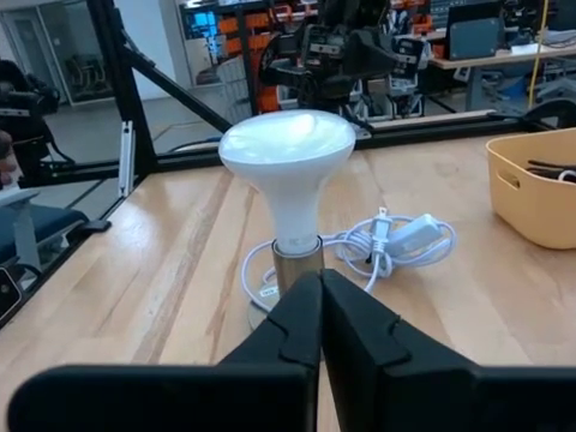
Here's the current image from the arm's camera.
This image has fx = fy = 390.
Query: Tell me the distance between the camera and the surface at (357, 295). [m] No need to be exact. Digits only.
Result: 0.09
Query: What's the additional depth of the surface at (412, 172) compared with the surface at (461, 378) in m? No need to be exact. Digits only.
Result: 0.40
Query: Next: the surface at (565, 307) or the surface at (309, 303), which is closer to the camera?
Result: surface at (309, 303)
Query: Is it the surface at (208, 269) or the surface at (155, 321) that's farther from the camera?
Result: surface at (208, 269)
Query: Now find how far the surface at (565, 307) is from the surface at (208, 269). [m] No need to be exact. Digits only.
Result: 0.26
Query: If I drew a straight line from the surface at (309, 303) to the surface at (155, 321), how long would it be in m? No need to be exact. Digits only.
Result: 0.23
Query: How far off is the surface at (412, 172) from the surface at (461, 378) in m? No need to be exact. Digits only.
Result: 0.43
